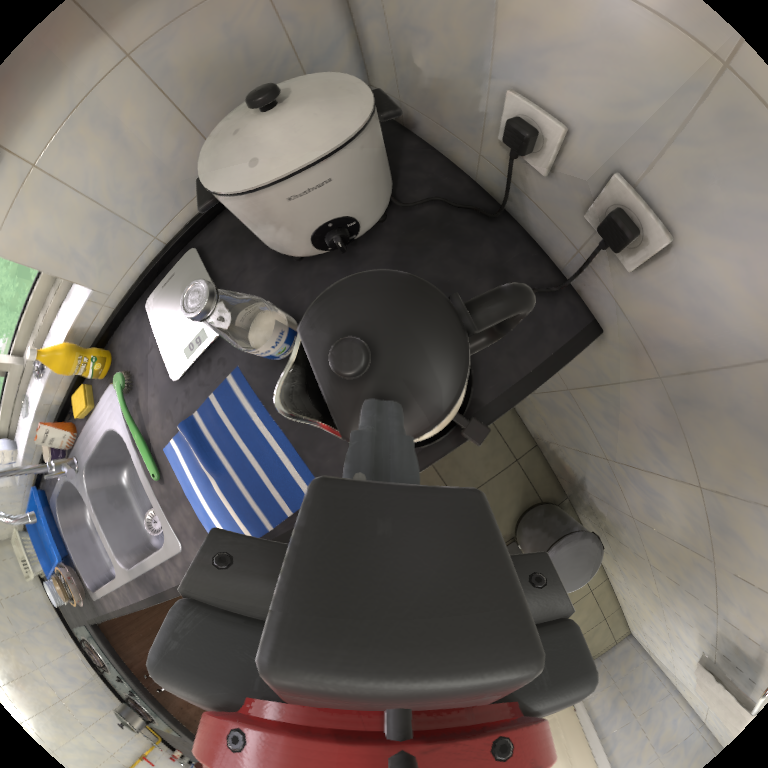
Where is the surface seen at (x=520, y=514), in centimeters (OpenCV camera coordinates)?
(58.3, 55.8, 111.2)

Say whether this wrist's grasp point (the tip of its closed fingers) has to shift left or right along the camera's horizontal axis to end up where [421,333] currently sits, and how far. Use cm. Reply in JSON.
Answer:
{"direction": "right", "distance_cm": 2.4}

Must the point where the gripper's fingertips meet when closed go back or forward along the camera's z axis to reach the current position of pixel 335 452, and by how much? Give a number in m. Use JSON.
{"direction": "forward", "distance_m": 0.242}

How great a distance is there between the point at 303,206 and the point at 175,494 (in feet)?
1.77

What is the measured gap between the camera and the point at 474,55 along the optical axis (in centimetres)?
18.3

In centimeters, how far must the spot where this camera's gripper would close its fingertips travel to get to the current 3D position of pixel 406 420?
2.0

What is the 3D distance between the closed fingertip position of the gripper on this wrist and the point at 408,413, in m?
0.02

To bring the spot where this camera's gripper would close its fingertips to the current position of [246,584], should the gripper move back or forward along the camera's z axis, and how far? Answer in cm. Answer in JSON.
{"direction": "back", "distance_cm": 12.4}

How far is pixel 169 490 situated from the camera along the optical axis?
0.45 metres

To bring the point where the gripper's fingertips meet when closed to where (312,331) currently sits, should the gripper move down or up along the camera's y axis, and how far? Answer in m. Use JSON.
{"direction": "up", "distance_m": 0.051}

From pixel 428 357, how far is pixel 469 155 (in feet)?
1.33

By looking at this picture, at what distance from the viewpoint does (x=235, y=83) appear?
0.26 metres

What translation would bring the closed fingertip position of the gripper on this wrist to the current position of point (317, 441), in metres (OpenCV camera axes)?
(-0.093, 0.065, 0.247)

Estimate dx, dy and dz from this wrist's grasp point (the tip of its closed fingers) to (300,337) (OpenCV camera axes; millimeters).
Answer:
(-55, -48, 29)

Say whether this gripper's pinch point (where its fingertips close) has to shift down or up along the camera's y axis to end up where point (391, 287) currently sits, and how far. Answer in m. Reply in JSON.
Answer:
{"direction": "up", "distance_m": 0.078}

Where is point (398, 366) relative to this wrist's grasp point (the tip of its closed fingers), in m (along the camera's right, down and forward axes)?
(0.010, -0.027, 0.012)

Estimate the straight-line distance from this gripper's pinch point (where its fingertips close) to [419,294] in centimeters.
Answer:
7.8

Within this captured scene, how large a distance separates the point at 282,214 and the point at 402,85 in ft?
1.10

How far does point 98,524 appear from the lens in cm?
49.6

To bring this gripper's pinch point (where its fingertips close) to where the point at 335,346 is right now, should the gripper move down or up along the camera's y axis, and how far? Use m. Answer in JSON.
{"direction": "up", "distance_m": 0.038}
